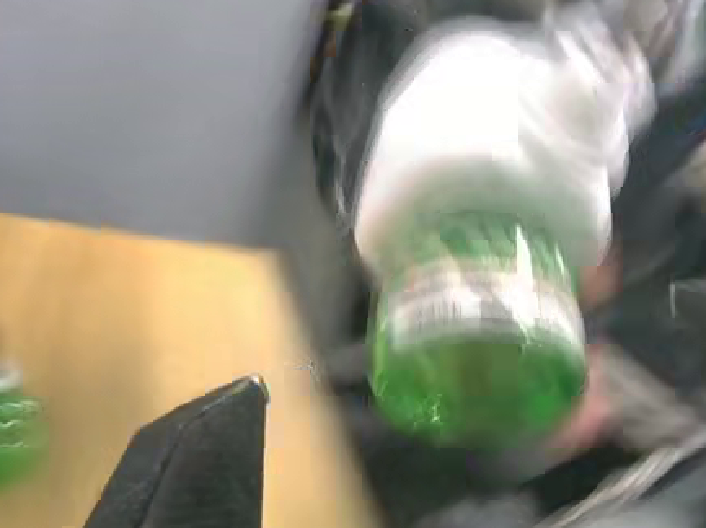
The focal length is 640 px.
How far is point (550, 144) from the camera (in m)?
0.120
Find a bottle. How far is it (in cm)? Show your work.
Pixel: (499, 154)
Endpoints: (362, 186), (606, 244)
Size in pixels = √((606 - 362)² + (244 - 186)²) = 251 px
Physical size ≈ 4.9 cm
Depth = focal length × physical size / size in pixels = 640 × 4.9 / 251 = 12.5 cm
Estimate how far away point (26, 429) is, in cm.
28.1
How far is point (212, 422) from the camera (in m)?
0.088
